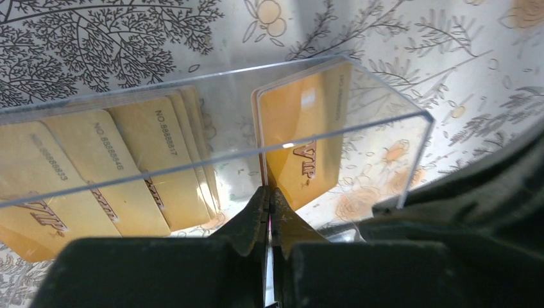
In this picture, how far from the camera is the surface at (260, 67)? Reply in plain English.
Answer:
That's 13.2 centimeters.
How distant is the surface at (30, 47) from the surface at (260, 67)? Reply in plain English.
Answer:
9.0 centimeters
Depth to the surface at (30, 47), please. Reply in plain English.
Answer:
10.3 centimeters, roughly.
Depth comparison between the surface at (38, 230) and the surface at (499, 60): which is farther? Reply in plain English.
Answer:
The surface at (499, 60) lies farther out.
